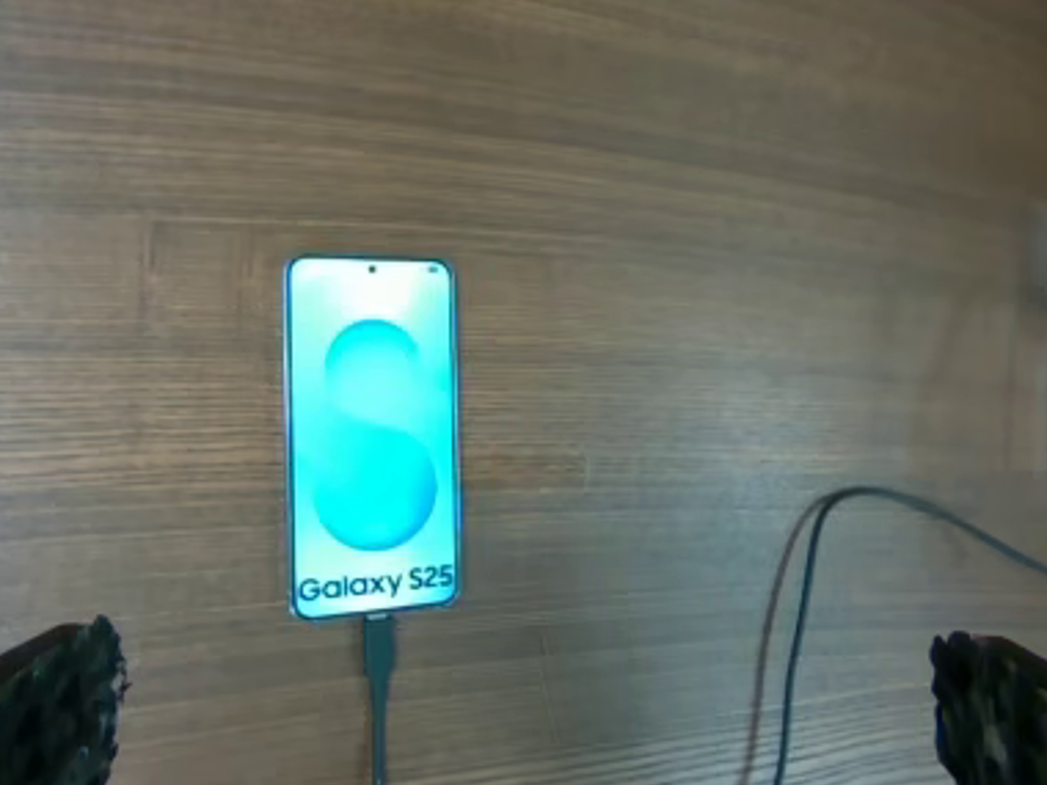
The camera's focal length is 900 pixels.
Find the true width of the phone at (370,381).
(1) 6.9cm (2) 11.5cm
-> (1) 6.9cm
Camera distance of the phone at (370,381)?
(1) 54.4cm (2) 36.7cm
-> (2) 36.7cm
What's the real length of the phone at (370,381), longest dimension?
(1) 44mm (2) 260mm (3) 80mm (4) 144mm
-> (4) 144mm
